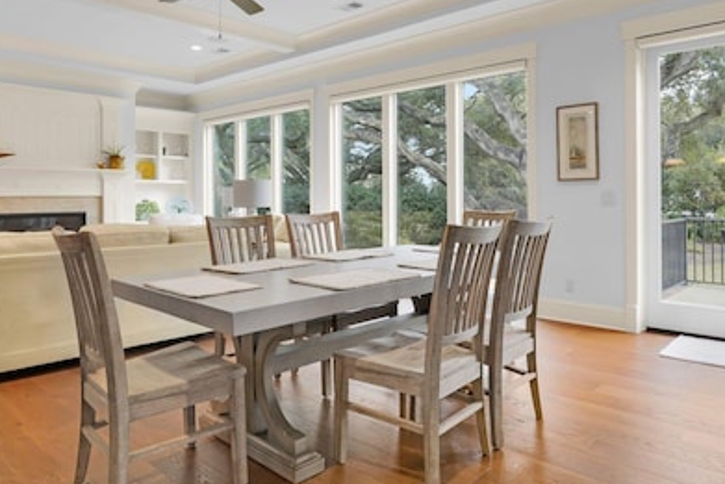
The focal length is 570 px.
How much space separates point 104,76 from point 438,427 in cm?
699

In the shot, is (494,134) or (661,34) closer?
(661,34)

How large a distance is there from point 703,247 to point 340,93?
13.2ft

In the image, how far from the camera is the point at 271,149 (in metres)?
7.72

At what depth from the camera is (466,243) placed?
2126mm

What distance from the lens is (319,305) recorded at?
2.06 m

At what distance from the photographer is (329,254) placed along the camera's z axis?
3.31 m

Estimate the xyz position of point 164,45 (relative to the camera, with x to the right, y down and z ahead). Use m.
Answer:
(-2.27, -2.27, 6.38)

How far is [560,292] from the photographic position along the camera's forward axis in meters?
4.85

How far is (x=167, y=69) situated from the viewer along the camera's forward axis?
7.55 metres

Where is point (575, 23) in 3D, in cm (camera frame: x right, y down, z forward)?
(177, -182, 453)

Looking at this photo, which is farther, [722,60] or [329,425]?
[722,60]

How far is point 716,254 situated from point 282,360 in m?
3.41

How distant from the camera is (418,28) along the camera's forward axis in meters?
5.20

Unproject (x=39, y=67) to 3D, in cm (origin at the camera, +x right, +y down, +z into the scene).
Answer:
(-394, -214, 684)

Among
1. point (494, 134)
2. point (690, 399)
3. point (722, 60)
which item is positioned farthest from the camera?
point (494, 134)

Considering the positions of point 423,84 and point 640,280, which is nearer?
point 640,280

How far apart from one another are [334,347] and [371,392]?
2.09ft

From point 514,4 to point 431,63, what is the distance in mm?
1178

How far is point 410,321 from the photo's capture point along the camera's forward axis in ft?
10.2

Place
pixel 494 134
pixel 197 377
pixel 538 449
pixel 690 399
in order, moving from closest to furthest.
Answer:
pixel 197 377
pixel 538 449
pixel 690 399
pixel 494 134

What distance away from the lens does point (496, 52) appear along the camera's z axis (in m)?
5.06

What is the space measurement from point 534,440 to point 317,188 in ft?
15.6
